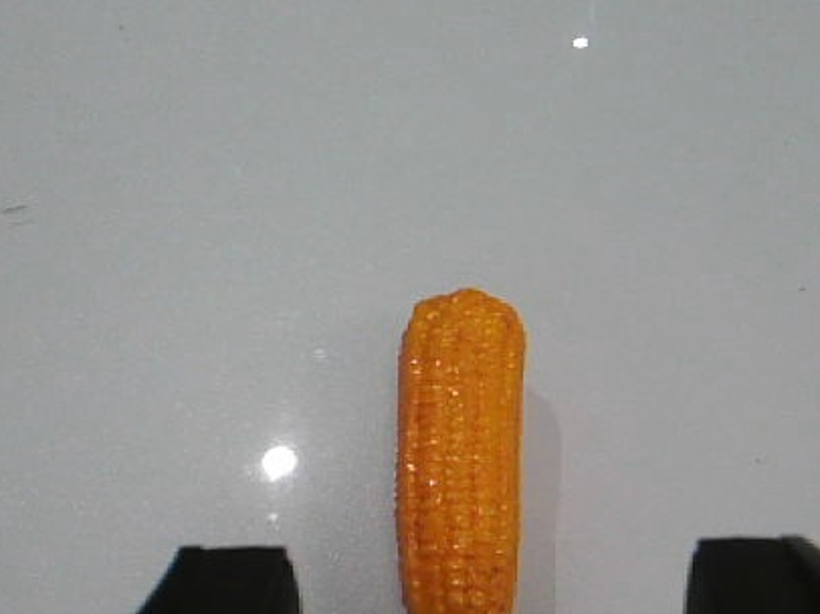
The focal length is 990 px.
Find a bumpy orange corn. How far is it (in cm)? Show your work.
Pixel: (463, 342)
Opposite edges: (396, 479), (517, 483)
Size in pixels = sqrt((517 - 396)**2 + (483 - 479)**2) = 121 px
Real size ~ 3.9 cm
Depth = focal length * real size / size in pixels = 990 * 3.9 / 121 = 31.9 cm
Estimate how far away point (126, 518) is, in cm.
35.8
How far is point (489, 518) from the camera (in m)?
0.310
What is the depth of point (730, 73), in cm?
48.2
